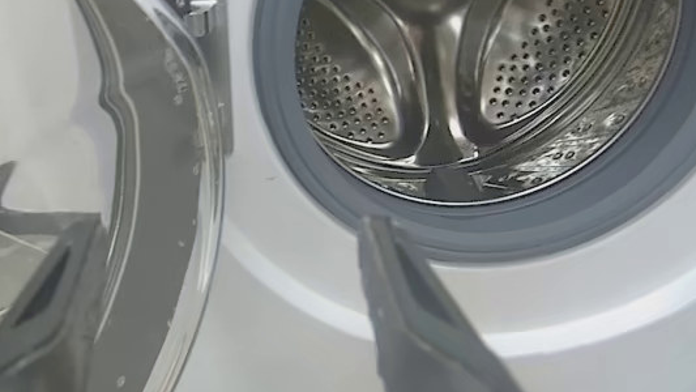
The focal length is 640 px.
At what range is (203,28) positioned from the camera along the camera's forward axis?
0.429 metres

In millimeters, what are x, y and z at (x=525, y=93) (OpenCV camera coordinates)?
(228, -135, 886)

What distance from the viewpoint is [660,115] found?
51.8 centimetres

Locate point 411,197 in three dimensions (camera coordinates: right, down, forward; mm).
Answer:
(52, 2, 559)

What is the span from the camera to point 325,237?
1.761ft

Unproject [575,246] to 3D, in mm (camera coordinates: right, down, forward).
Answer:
(177, 40, 540)

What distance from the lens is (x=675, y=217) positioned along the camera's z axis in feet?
1.738

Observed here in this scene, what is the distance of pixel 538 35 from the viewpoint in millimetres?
853

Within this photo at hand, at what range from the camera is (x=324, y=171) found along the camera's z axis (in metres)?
0.510

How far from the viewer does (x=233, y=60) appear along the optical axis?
1.544ft

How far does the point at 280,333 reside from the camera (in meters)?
0.557

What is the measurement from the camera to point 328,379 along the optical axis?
580 mm
